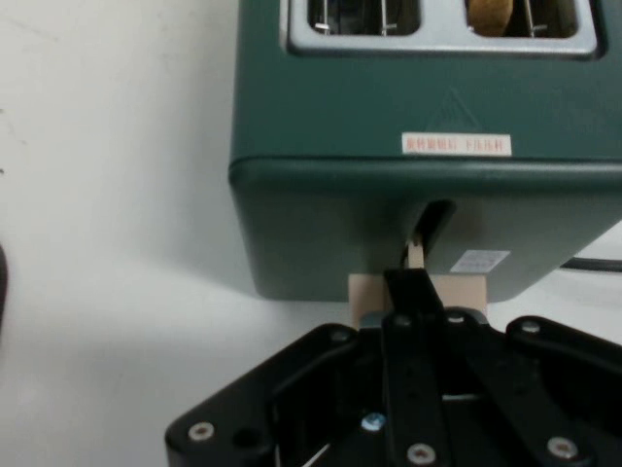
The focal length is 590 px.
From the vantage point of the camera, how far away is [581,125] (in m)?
0.169

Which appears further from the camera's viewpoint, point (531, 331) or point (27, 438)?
point (27, 438)

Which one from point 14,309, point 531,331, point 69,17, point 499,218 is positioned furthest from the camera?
point 69,17

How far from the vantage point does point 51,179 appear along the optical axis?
0.334 m

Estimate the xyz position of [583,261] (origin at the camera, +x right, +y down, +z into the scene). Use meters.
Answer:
(0.143, 0.015, 0.313)

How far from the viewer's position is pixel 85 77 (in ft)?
1.177

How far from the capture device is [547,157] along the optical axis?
16.6 centimetres

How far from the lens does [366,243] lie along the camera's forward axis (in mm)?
213

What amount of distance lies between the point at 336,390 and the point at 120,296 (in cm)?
20.2

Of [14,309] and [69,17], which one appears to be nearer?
[14,309]

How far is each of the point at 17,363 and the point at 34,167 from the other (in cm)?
11.0

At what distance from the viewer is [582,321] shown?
310mm

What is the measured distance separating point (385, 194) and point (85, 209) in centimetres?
21.5

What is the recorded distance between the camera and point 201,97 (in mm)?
354

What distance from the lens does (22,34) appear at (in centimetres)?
36.9

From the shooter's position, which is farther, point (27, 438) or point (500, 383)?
point (27, 438)

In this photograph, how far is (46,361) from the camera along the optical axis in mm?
299

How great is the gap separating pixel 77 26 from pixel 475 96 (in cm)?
29.3

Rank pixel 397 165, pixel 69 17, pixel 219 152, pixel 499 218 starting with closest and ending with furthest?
pixel 397 165, pixel 499 218, pixel 219 152, pixel 69 17

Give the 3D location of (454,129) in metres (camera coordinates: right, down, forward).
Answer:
(0.041, -0.029, 0.168)

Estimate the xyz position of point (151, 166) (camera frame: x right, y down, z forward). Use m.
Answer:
(-0.092, -0.038, 0.337)

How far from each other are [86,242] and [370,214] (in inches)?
7.71

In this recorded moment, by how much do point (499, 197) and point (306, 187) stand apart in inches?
2.22
